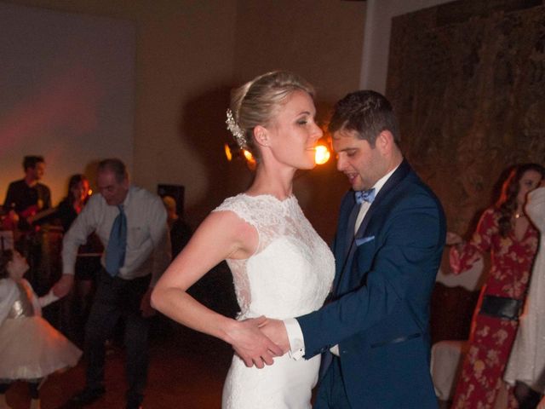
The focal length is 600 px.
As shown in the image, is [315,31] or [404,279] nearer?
[404,279]

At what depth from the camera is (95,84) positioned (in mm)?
7219

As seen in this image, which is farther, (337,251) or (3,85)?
(3,85)

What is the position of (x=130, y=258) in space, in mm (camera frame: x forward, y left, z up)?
(4000, 945, -360)

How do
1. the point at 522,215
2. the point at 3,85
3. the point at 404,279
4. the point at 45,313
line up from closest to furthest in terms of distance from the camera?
the point at 404,279 → the point at 522,215 → the point at 45,313 → the point at 3,85

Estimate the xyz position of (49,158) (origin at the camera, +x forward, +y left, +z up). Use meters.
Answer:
(6.98, 2.59, 0.53)

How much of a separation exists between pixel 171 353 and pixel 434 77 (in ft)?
10.2

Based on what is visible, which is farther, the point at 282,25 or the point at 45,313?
the point at 282,25

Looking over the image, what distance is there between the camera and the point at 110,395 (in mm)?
4168

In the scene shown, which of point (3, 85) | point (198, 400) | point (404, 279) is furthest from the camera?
point (3, 85)

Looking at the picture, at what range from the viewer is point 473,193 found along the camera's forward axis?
416 cm

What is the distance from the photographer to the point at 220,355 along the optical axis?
5.12 metres

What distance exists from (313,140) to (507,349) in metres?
2.15

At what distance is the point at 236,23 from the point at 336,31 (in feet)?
9.10

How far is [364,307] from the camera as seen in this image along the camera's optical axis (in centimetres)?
181

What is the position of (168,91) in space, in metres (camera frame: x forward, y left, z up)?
(7.71, 1.34, 1.45)

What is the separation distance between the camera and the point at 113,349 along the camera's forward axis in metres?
5.19

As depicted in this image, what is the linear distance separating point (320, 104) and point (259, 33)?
2138 mm

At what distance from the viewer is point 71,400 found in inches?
158

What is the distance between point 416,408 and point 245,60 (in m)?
6.31

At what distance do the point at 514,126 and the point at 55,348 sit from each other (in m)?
3.15

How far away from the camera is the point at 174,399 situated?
414 centimetres

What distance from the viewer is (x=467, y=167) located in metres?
4.19
